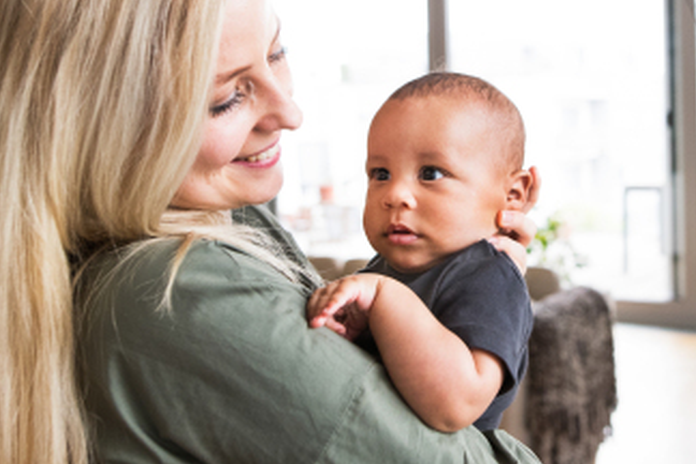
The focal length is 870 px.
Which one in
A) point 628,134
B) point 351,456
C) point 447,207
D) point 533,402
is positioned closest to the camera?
point 351,456

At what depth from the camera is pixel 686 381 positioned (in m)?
4.60

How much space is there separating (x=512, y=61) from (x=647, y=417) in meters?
3.21

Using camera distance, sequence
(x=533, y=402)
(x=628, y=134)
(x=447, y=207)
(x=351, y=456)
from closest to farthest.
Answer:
(x=351, y=456)
(x=447, y=207)
(x=533, y=402)
(x=628, y=134)

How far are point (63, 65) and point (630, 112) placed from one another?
224 inches

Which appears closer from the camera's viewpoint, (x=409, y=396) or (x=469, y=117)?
(x=409, y=396)

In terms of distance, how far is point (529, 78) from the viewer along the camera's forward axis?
20.9 ft

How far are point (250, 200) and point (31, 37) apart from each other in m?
0.26

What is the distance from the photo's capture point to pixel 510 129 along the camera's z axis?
108 cm

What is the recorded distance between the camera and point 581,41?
20.1 feet

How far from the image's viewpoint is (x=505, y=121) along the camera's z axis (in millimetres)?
1078

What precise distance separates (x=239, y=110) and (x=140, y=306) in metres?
0.23

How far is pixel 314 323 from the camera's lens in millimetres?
753

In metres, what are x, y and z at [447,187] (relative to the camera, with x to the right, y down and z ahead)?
(0.12, -0.05, 1.02)

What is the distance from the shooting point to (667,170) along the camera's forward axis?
5.85m

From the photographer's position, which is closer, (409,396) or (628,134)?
(409,396)

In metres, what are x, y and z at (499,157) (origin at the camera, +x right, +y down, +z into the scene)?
(0.19, -0.09, 1.07)

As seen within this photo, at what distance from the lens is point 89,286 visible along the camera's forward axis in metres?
0.81

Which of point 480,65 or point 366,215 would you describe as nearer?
point 366,215

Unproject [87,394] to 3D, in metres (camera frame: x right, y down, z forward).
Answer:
(-0.22, 0.14, 0.78)

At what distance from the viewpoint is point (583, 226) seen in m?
6.24

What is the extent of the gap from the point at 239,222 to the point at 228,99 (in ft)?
0.83

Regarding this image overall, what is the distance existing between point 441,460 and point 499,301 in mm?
210
